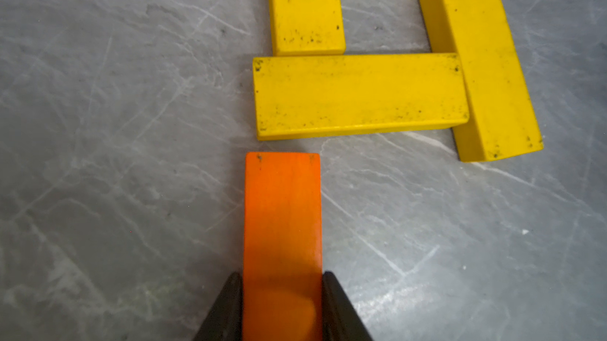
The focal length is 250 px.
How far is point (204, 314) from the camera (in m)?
0.097
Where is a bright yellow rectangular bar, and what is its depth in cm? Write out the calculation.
Position in the image: (328, 95)
Edge pixels: (255, 99), (464, 87)
Size in pixels = sqrt((464 - 255)**2 + (99 - 87)**2) = 209 px
Real size ~ 9.0 cm
Depth = focal length * real size / size in pixels = 250 * 9.0 / 209 = 10.8 cm
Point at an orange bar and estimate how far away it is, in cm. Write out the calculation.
Position in the image: (282, 275)
Edge pixels: (243, 260), (321, 260)
Size in pixels = 321 - 243 = 78 px
Real size ~ 2.9 cm
Depth = focal length * real size / size in pixels = 250 * 2.9 / 78 = 9.3 cm
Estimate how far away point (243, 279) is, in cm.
9.0
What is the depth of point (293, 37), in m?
0.100
